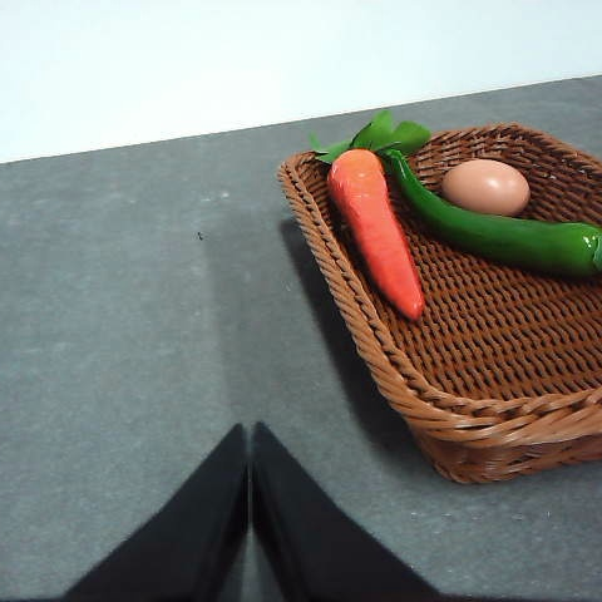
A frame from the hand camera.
How wide do my fingers need to spread to hold the red-orange carrot?
[A] 4.8 cm
[B] 2.9 cm
-> [B]
Camera-to-tan egg range?
[A] 39.4 cm
[B] 13.2 cm
[C] 27.4 cm
[D] 19.0 cm
-> [A]
